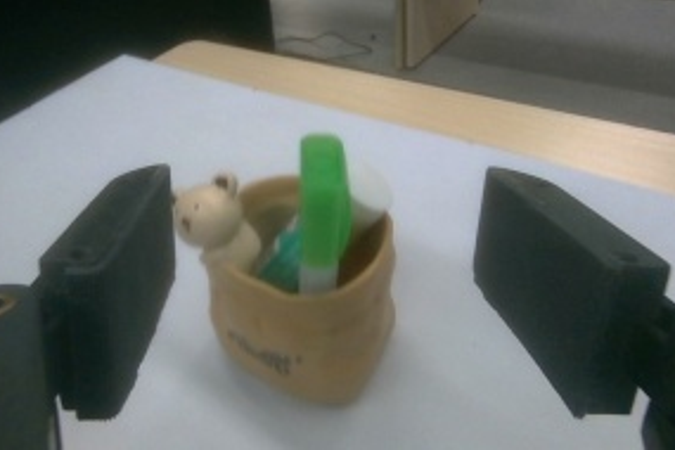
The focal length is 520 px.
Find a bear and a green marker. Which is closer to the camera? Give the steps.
Bear: pixel (211, 223), depth ≈ 18.9 cm
Green marker: pixel (325, 214), depth ≈ 15.6 cm
Depths: 15.6 < 18.9
Answer: green marker
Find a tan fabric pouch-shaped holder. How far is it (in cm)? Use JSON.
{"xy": [306, 339], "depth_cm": 19.3}
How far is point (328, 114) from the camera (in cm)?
41.9
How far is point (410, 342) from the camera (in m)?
0.245
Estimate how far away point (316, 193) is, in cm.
15.1
